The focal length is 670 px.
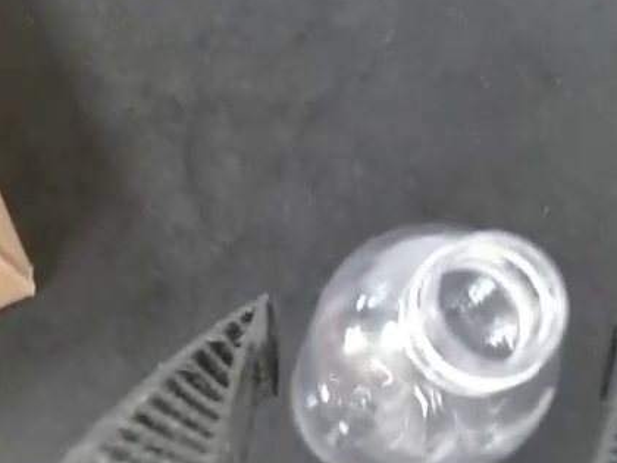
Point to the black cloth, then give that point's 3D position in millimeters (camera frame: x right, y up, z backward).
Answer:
(544, 37), at (82, 68, -230)

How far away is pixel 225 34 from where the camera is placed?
221 millimetres

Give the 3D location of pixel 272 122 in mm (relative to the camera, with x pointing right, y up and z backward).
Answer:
(-11, 34, -212)

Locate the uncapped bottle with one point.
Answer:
[434,353]

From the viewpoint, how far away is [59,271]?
192 millimetres

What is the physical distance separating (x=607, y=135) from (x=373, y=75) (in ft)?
0.264

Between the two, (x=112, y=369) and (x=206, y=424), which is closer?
(x=206, y=424)

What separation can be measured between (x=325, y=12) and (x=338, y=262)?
0.088m

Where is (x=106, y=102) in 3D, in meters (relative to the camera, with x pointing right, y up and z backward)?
(-0.062, 0.040, -0.210)

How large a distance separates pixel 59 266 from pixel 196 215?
0.132 feet

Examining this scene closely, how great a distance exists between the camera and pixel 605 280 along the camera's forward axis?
0.203 meters

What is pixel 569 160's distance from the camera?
0.705ft

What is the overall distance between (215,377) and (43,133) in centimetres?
12.6

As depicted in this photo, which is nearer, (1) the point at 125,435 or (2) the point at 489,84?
(1) the point at 125,435

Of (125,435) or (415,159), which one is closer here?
(125,435)

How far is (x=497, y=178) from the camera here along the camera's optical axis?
0.692ft

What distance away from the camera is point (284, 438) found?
0.182 m

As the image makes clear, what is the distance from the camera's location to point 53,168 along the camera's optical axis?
0.662 feet

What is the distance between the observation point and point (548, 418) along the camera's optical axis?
0.188 meters
